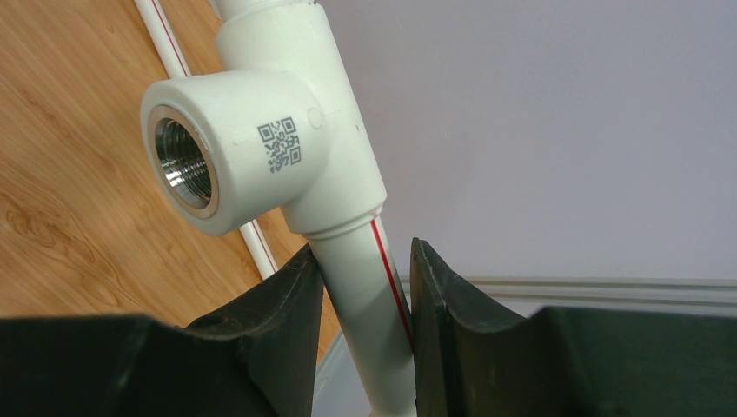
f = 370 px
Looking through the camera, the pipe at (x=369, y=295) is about 120 mm away.
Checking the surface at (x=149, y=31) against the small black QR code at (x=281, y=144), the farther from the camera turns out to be the surface at (x=149, y=31).
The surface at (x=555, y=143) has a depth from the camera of 458 mm.
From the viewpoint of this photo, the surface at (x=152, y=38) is 450 mm away.
